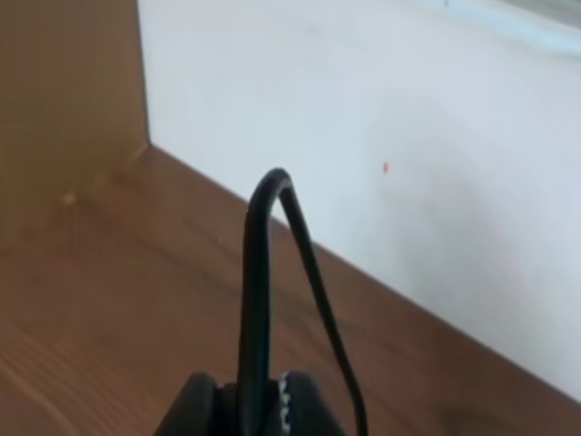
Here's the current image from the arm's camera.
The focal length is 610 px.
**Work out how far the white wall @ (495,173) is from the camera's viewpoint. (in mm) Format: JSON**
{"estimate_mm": 569}

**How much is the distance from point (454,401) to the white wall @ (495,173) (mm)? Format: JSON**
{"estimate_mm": 247}

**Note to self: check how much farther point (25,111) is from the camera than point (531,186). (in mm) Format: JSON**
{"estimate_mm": 96}

